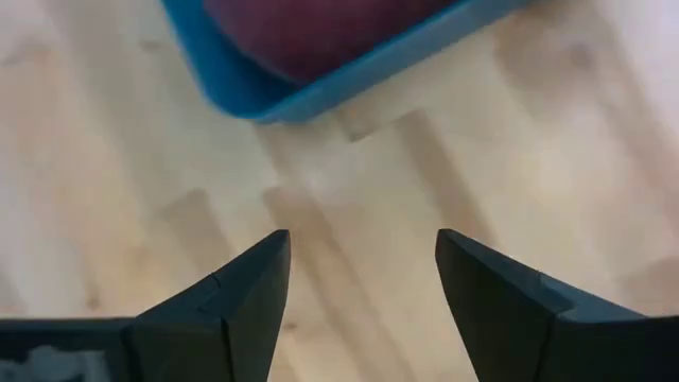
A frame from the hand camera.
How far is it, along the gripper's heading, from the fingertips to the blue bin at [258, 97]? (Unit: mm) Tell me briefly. It's 90 millimetres.
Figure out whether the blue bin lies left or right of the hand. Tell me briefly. My answer: left.
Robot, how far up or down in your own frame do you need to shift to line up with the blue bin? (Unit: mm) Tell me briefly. It's 38 millimetres up.
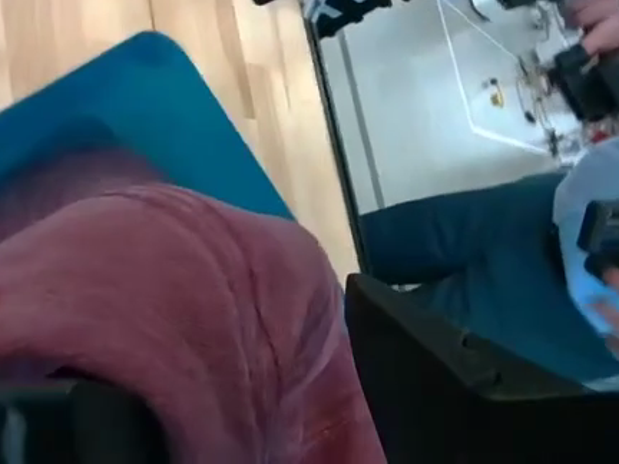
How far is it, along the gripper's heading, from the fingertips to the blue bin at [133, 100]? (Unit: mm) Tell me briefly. It's 131 millimetres.
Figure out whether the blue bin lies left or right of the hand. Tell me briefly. My answer: left.
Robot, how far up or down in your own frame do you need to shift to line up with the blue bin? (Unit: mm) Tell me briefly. It's 29 millimetres up.
